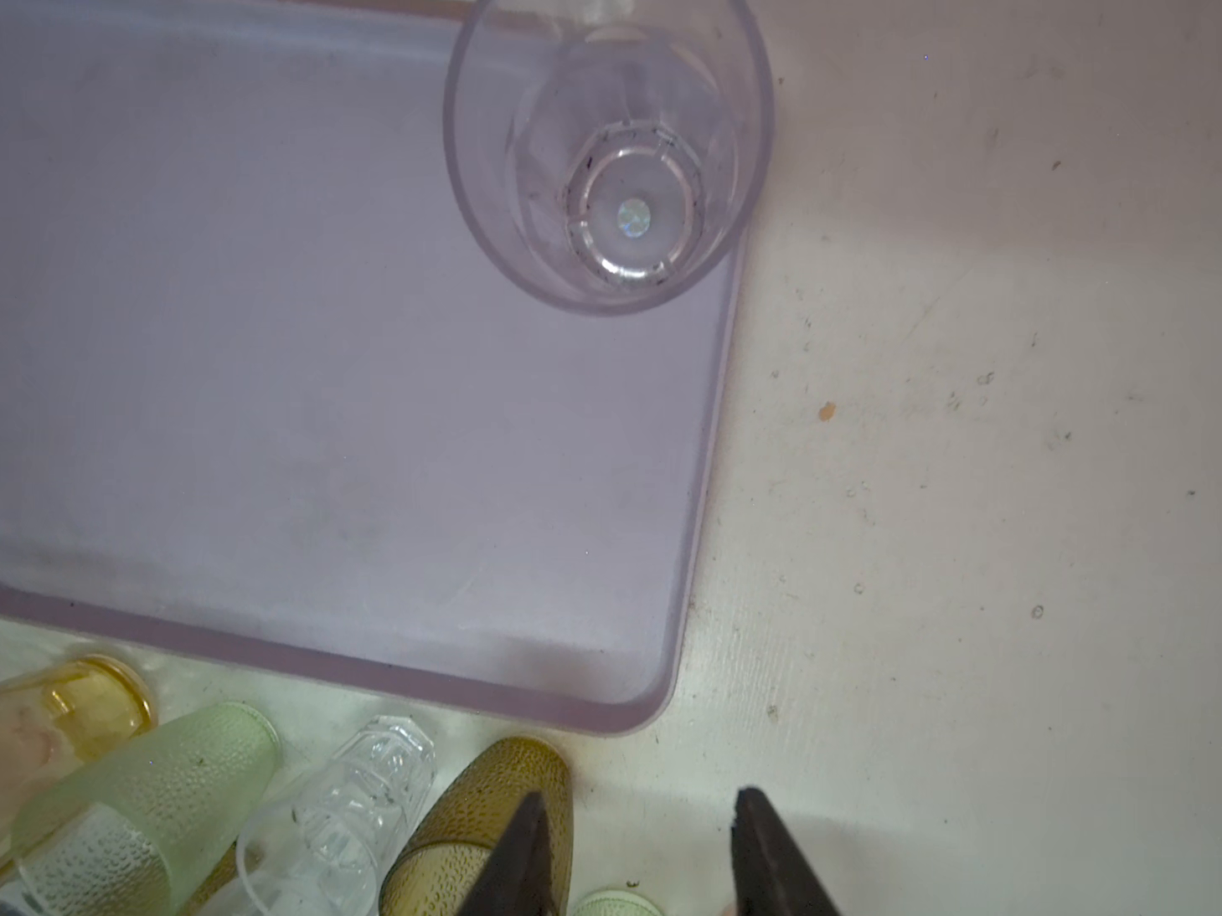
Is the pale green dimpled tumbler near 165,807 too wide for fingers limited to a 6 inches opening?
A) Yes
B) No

B)

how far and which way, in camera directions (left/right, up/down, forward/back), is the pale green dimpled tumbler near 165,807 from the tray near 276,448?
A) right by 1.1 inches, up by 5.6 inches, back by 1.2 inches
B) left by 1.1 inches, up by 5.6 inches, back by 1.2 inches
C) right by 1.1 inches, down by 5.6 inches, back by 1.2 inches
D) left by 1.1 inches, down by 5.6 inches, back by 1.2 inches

D)

